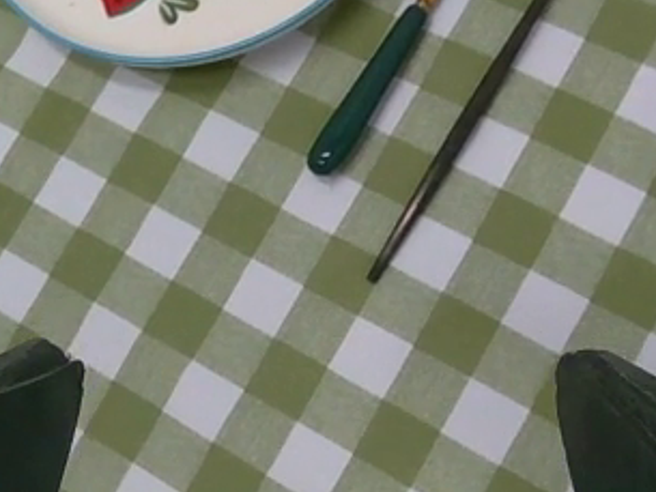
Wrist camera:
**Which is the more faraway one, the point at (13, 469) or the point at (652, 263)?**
The point at (652, 263)

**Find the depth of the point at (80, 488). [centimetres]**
33.9 centimeters

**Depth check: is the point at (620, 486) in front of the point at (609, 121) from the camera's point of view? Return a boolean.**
True

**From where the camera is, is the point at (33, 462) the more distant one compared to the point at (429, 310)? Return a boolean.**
False

